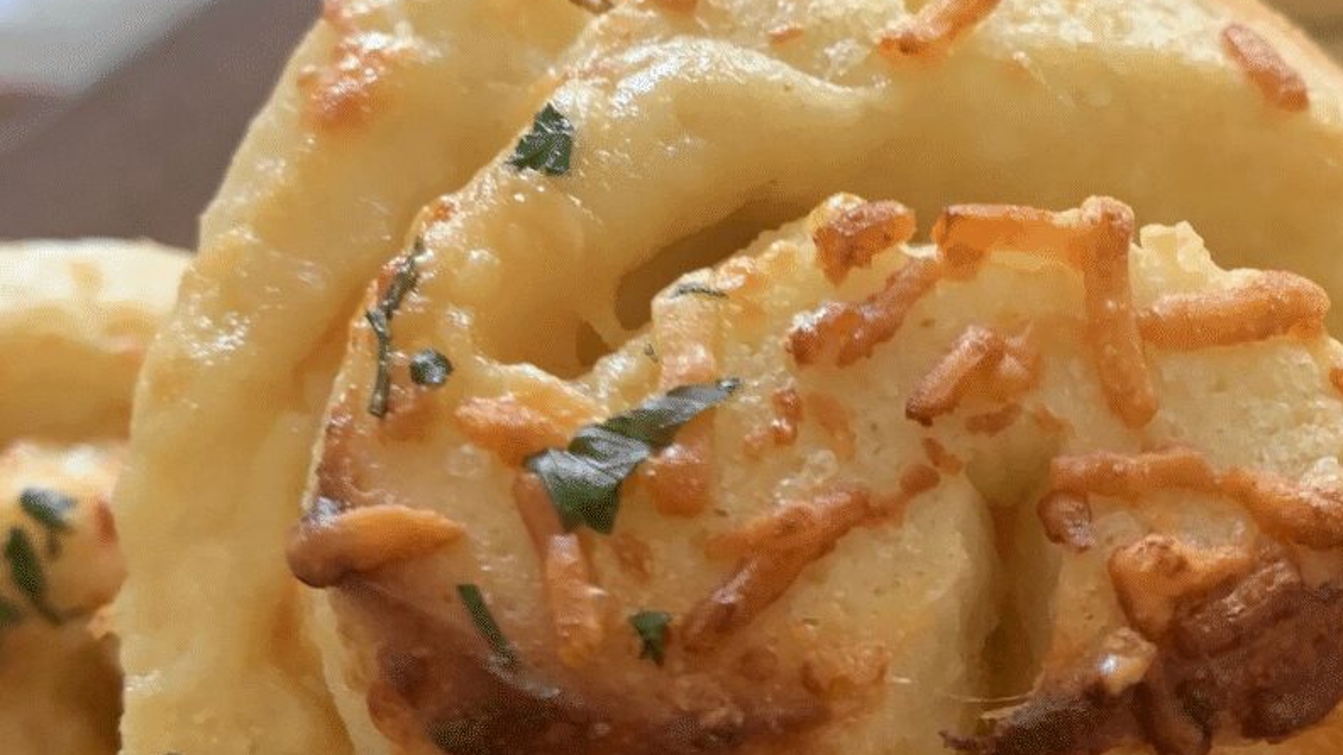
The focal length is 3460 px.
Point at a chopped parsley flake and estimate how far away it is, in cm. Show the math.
Location: (618, 452)
Edges: (552, 498), (737, 376)
Apparent span = √((737 − 552)² + (498 − 376)²) = 222 px
Physical span ≈ 1.2 cm
Depth = focal length × physical span / apparent span = 3460 × 1.2 / 222 = 18.7 cm
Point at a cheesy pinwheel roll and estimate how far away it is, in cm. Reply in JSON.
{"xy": [874, 598], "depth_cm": 18.1}
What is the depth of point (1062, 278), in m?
0.19
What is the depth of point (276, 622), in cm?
19.8
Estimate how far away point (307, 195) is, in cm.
19.8
